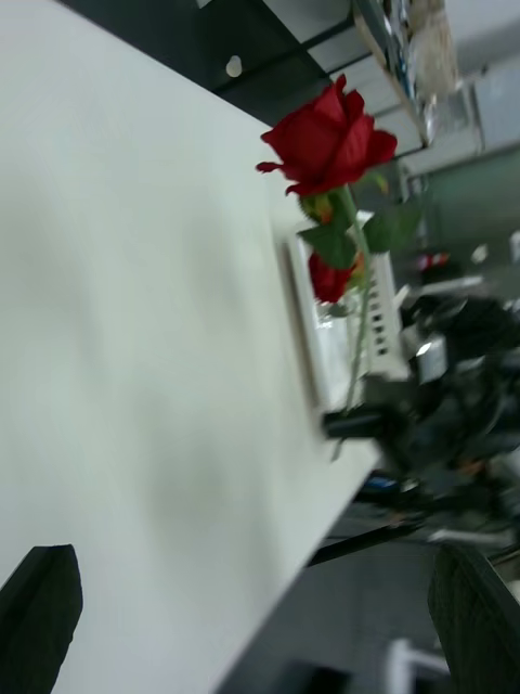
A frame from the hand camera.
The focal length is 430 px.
Relative to the camera, the spot at (x=208, y=462) sits at a depth of 50 cm.
Relative to the camera, the bloom at (x=326, y=140) sits at a depth of 29 cm.
Relative to the camera, the spot at (x=387, y=291) sits at a depth of 89 cm.
